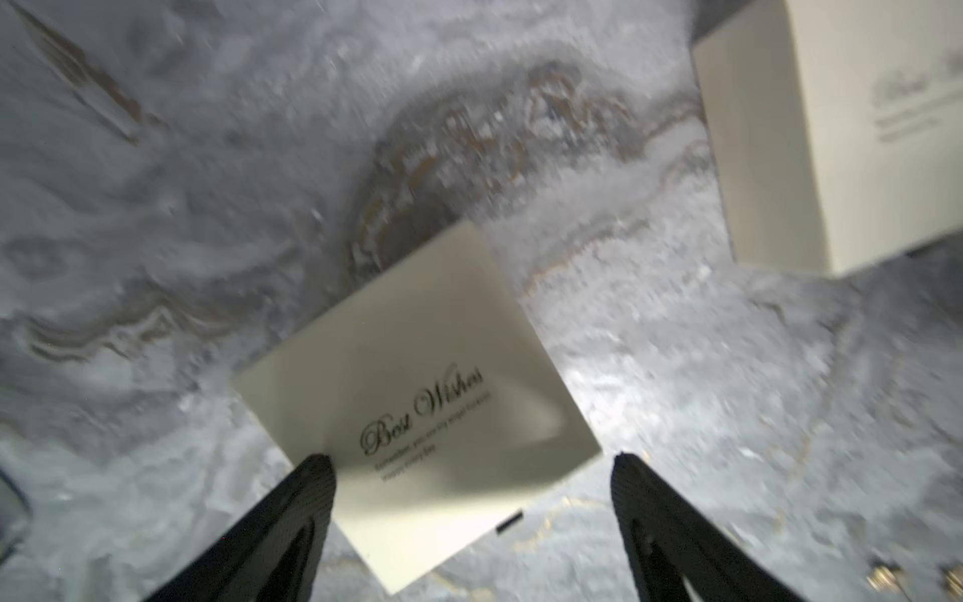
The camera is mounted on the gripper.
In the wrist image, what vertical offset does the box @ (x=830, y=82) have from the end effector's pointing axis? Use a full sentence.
In the wrist view, the vertical jog that puts the tool tip in line with the box @ (x=830, y=82) is 9 centimeters up.
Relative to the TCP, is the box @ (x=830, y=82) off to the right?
yes
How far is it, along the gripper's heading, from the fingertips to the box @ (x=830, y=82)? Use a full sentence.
Measured along the approach axis, the fingertips are short of the box @ (x=830, y=82) by 4 centimeters.
